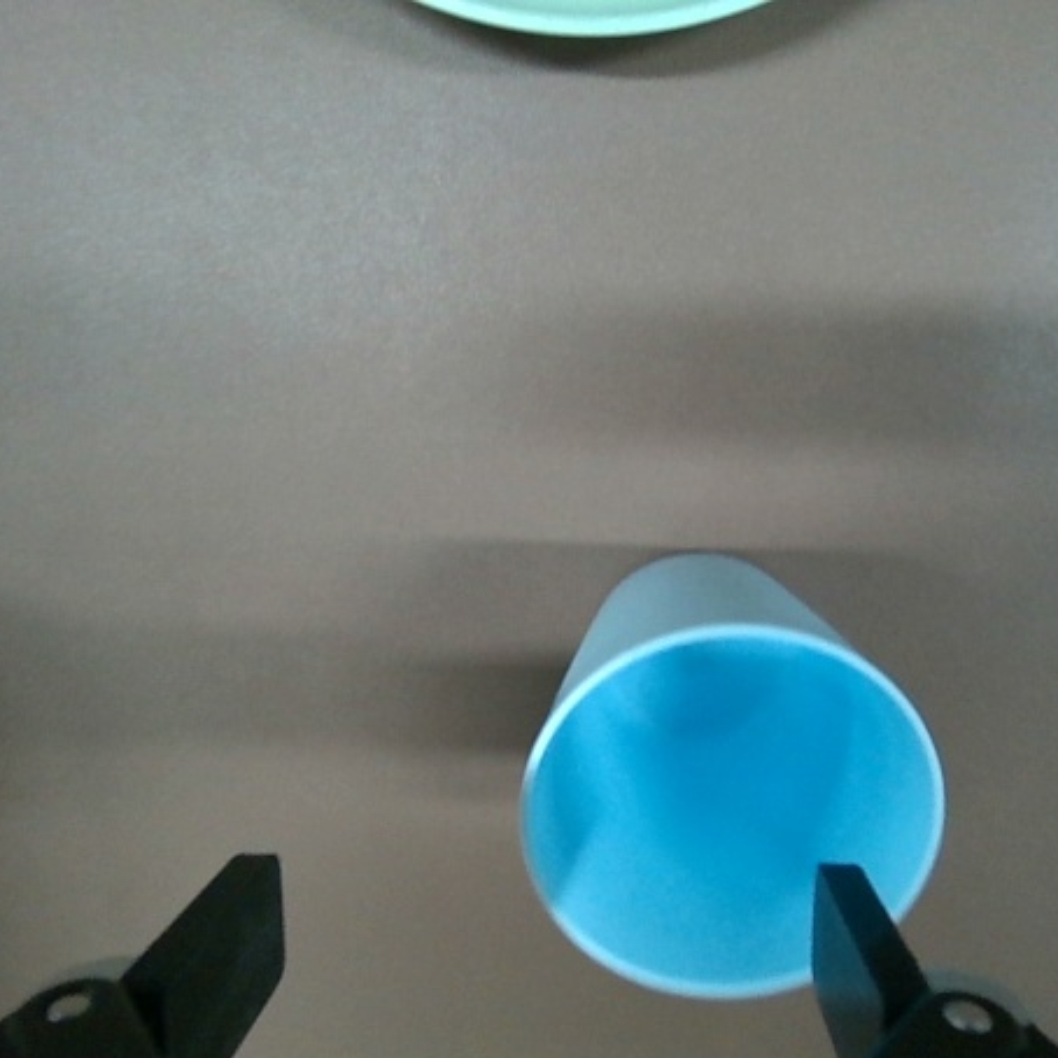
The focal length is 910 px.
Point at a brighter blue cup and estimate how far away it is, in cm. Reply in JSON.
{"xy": [721, 751], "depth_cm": 24.0}
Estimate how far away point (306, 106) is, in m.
0.204
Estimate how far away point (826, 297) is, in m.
0.216
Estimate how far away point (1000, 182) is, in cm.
20.8
